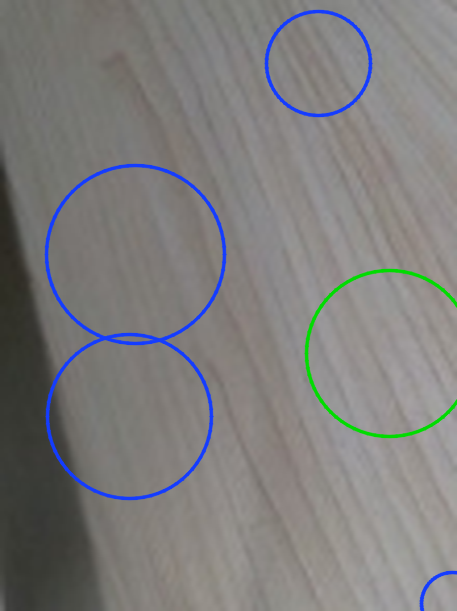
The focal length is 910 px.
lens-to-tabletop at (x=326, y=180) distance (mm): 249
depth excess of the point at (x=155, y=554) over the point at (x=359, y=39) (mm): 73
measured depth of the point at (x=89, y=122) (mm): 394
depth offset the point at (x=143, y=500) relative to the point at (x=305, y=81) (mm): 64
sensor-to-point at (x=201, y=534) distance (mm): 291
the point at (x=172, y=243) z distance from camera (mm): 322
